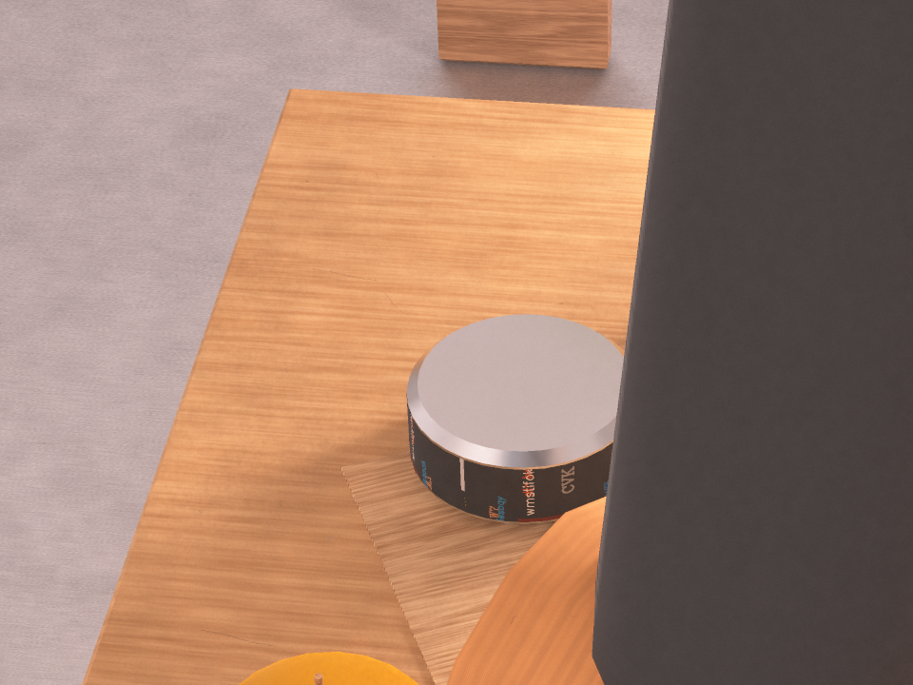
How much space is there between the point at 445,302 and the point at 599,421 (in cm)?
13.4

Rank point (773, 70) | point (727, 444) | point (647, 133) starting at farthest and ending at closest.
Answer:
point (647, 133) → point (727, 444) → point (773, 70)

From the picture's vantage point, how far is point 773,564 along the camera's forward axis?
22.36 inches

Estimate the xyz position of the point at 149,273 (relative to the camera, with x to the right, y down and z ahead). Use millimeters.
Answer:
(-244, -55, 2162)

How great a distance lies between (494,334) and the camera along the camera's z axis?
100.2cm

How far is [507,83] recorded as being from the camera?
2356mm

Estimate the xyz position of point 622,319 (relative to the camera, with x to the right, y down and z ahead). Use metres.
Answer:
(0.065, -0.009, 1.065)

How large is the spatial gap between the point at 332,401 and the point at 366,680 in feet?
0.760

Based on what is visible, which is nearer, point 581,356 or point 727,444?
point 727,444

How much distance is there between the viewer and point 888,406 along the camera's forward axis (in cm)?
54.8

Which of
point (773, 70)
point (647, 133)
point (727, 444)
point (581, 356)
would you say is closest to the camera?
point (773, 70)

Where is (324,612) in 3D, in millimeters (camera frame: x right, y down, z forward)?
(-46, 94, 944)

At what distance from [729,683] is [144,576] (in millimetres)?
412

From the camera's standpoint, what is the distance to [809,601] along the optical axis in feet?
1.872

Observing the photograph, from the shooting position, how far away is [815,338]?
0.540m

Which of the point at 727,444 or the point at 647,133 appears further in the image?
the point at 647,133

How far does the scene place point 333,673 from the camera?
817 millimetres

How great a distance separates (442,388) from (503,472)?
0.044m

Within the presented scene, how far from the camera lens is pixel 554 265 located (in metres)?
1.093

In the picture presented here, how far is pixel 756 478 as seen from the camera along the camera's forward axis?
22.01 inches

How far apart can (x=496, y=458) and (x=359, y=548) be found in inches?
2.41

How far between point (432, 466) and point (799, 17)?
0.480m

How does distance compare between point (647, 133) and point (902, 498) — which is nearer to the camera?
point (902, 498)
